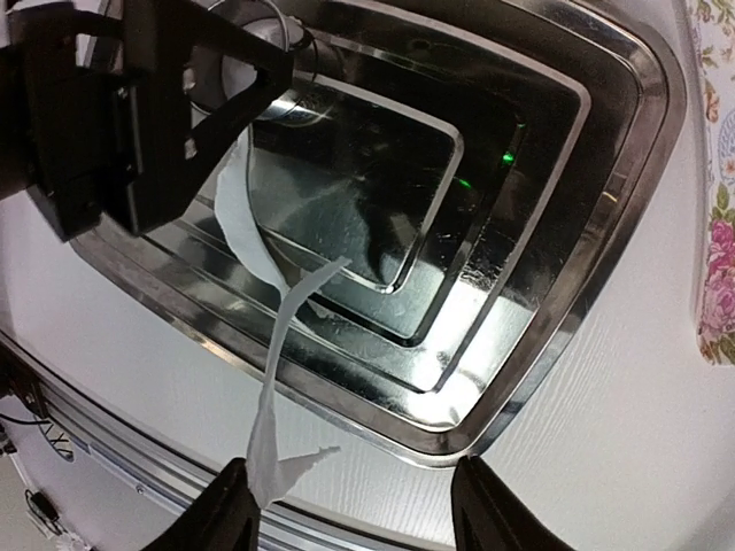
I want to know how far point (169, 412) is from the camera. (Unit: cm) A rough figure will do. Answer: ~29 centimeters
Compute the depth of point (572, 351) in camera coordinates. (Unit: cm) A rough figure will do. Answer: ~18 centimeters
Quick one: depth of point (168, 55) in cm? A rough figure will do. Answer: ~8 centimeters
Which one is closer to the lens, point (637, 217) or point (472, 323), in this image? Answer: point (637, 217)
